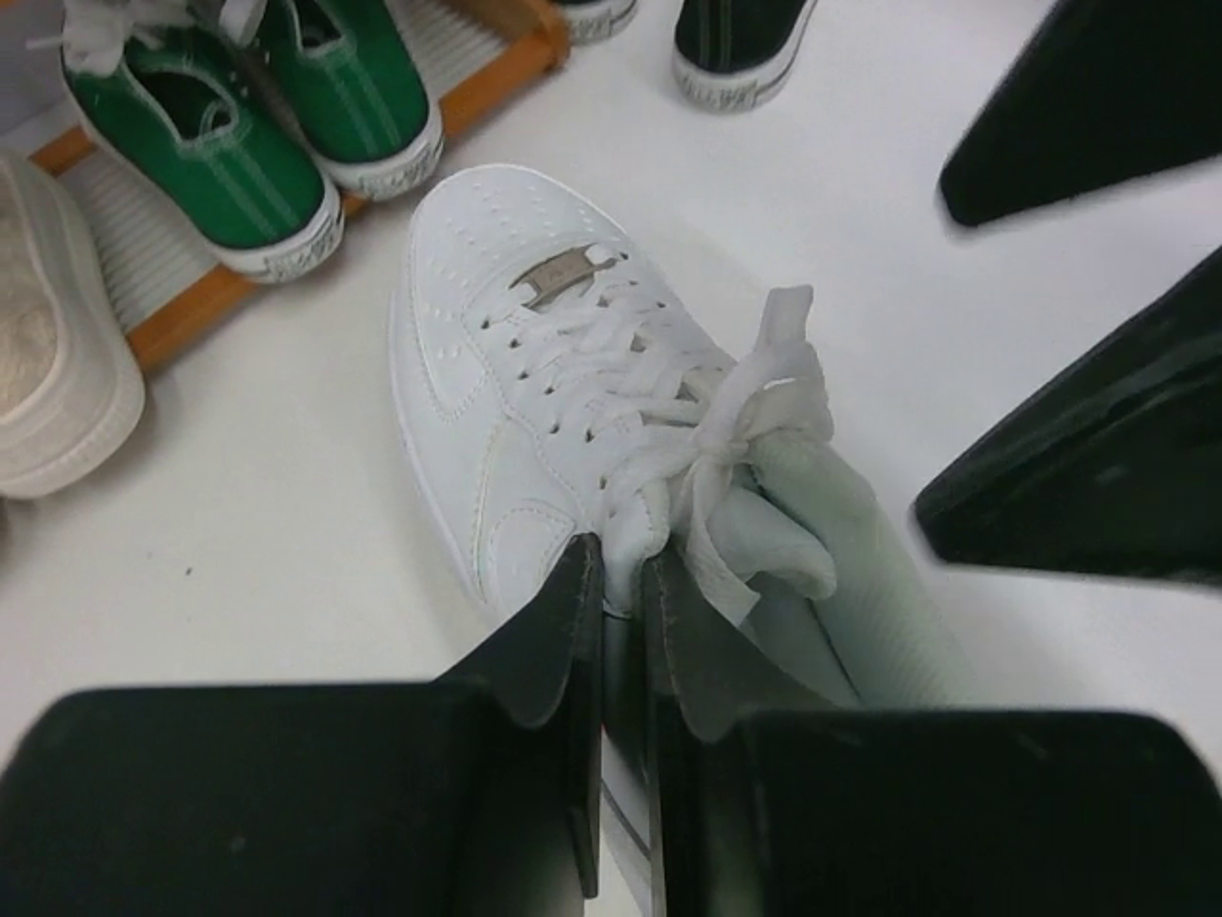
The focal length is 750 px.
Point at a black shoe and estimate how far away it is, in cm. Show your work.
Pixel: (736, 46)
Opposite edges: (674, 56), (795, 56)
Size in the image = 795 - 674 = 121 px
Actual size ≈ 6.5 cm
Depth = focal length · actual size / size in the image = 750 · 6.5 / 121 = 40.3 cm
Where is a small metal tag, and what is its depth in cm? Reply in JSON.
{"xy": [562, 272], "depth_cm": 20.1}
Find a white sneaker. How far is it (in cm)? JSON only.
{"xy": [69, 377], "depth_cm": 31.3}
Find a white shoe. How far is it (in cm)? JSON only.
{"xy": [569, 405], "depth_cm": 16.1}
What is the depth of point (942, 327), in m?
0.339
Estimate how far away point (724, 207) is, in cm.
38.2
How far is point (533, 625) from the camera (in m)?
0.097
